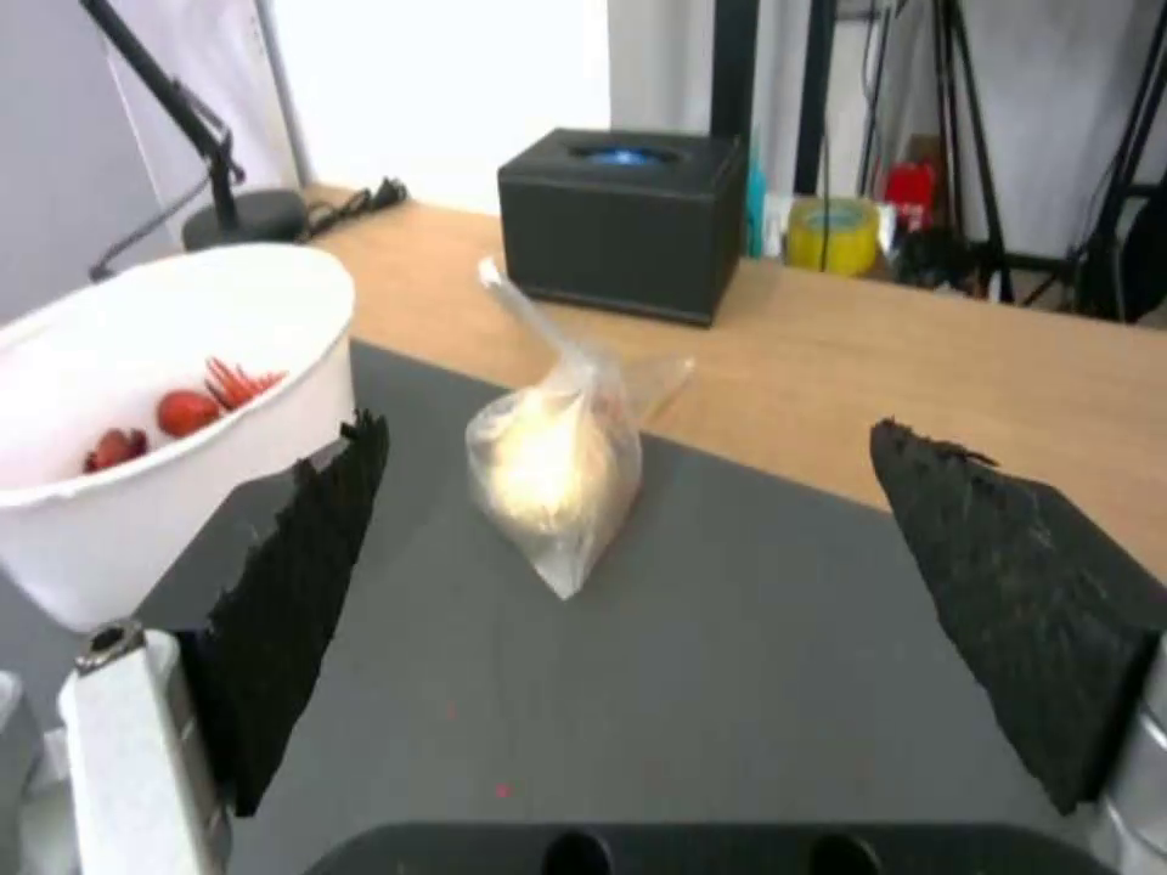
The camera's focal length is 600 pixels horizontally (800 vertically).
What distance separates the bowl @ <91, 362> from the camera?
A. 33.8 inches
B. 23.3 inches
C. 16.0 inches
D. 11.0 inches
C.
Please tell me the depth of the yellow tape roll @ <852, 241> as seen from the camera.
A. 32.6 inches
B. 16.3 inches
A.
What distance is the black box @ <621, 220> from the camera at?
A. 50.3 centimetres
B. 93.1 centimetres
A.
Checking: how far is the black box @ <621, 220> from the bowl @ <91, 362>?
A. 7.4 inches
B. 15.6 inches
B.
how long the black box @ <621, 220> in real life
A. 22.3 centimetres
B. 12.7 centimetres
A.
